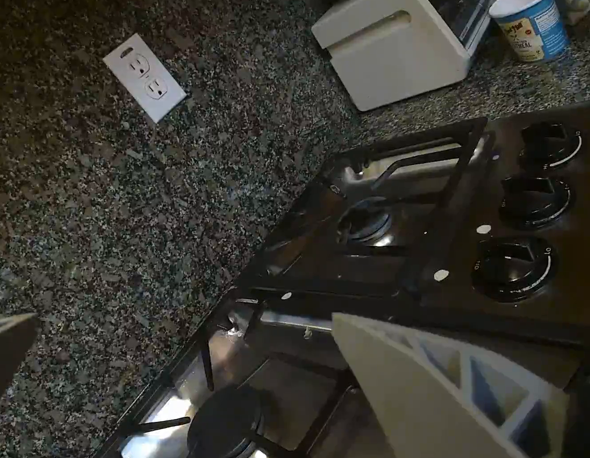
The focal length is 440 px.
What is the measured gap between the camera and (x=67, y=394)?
1.571 feet

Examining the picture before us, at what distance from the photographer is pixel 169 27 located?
0.584 metres

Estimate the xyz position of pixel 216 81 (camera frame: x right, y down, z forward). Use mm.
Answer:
(-110, -222, 635)

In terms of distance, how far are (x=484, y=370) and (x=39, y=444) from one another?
54.8 cm

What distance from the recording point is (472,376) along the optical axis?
3.26 inches

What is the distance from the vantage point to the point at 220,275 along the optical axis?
24.67 inches

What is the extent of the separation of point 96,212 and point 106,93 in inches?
6.22

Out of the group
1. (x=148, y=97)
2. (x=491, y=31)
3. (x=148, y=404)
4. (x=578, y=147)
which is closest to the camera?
(x=578, y=147)

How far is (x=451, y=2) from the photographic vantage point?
670 mm

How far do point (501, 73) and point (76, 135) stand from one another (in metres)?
0.591

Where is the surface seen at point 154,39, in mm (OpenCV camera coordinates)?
(-188, -267, 567)

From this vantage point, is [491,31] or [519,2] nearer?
[519,2]

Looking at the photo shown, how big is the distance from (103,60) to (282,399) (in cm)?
45.9

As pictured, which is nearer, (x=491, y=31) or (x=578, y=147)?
(x=578, y=147)

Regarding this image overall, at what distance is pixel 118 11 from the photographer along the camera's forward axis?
20.99 inches

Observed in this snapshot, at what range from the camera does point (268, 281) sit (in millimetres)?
536

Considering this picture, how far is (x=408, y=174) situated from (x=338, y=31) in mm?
315

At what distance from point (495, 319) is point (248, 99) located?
1.583 ft

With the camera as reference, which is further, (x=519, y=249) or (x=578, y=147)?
(x=578, y=147)

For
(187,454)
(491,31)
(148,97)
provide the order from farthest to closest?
(491,31)
(148,97)
(187,454)

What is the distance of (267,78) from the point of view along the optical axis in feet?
2.291

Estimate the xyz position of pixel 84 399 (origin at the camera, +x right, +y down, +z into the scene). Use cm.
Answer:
(-24.9, 21.5, 49.2)

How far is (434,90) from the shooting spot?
0.721m
